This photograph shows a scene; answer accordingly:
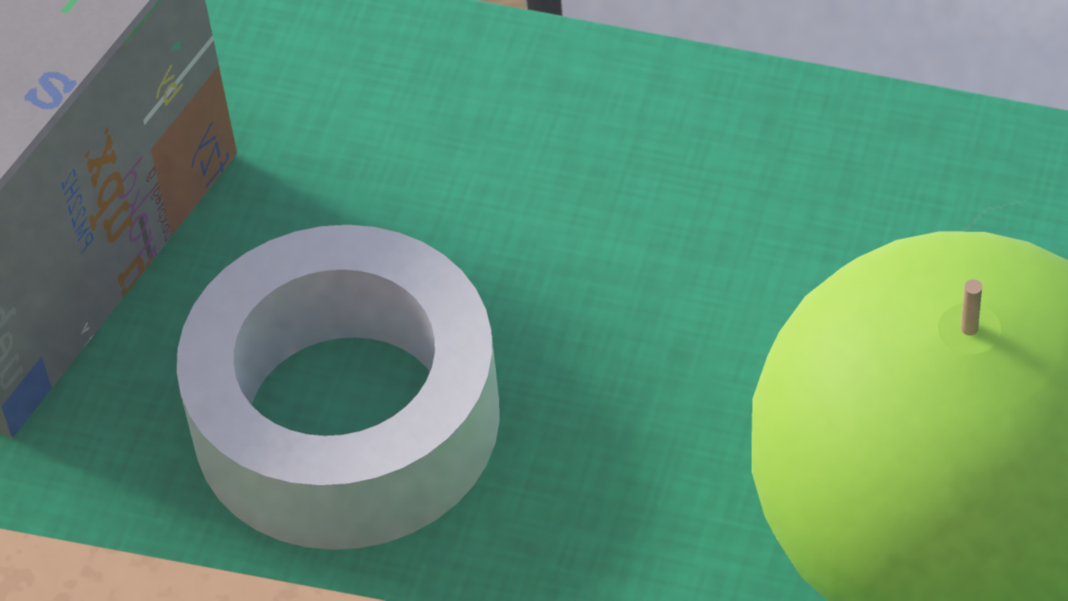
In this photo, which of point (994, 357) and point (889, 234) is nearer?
point (994, 357)

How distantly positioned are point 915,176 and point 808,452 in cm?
9.8

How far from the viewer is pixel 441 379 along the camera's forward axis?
50.4 cm

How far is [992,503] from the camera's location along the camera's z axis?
0.45 metres

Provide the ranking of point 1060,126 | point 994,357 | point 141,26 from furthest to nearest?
point 1060,126
point 141,26
point 994,357

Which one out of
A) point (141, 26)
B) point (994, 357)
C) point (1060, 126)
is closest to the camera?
point (994, 357)

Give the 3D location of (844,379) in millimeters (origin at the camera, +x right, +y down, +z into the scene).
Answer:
(44, 11, 460)

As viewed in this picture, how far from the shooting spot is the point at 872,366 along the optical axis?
458 millimetres

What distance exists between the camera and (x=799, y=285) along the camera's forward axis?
534mm

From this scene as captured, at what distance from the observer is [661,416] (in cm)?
52.1

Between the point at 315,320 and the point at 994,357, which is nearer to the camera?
the point at 994,357

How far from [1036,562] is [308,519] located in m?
0.12

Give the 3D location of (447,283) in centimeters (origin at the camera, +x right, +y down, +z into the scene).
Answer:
(-1.4, -0.3, 51.5)

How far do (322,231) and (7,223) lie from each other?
2.13 inches

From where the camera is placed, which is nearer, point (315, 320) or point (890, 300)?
point (890, 300)

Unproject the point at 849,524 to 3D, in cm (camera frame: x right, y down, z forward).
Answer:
(4.5, 3.2, 45.9)

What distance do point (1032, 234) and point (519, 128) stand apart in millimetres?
90

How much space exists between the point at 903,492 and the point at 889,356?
2.0 centimetres

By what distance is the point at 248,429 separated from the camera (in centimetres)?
50.1

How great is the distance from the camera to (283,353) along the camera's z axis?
1.738ft

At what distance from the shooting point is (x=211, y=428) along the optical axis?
501 millimetres

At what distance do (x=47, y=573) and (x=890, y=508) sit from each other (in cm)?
17.4

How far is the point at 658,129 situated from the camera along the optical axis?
1.822ft
